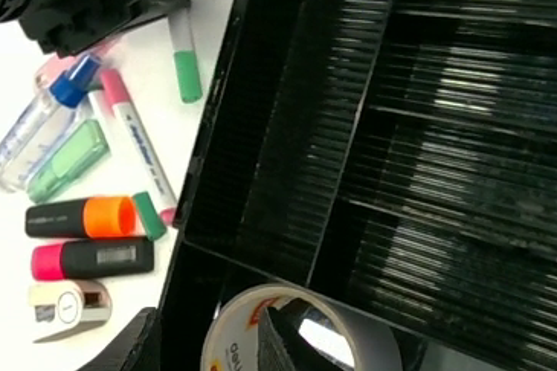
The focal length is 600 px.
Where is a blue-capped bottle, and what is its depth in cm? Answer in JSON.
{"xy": [48, 121], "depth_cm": 42.0}
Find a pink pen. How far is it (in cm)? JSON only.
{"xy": [119, 106], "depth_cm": 39.7}
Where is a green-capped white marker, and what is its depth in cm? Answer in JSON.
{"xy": [180, 29], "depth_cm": 37.5}
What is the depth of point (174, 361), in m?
0.326
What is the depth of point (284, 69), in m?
0.325
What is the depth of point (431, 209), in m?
0.275
